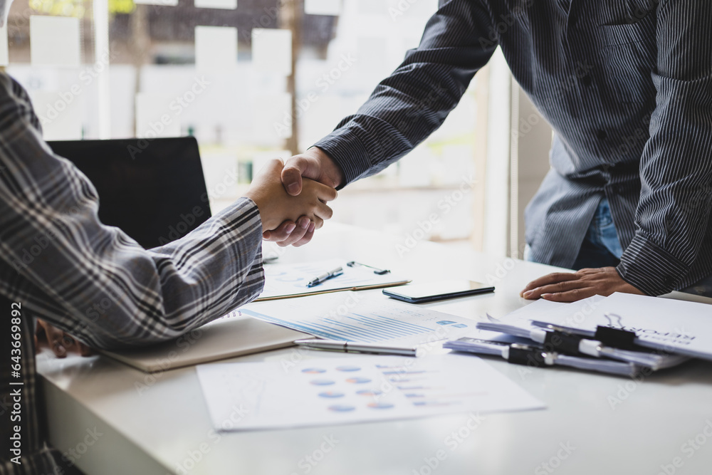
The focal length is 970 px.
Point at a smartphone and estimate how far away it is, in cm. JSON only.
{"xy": [436, 291], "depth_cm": 122.2}
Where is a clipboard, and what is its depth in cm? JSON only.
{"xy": [309, 270], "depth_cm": 136.5}
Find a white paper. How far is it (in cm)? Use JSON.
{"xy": [353, 392], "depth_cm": 89.3}
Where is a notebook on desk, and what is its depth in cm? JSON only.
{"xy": [210, 343], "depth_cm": 100.7}
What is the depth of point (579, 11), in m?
1.435
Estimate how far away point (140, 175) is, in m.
1.299
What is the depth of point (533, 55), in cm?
152.1
